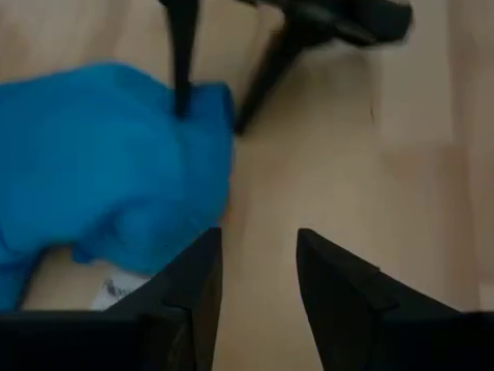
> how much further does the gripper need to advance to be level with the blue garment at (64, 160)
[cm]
8.4 centimeters
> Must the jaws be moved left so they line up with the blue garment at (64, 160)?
Yep
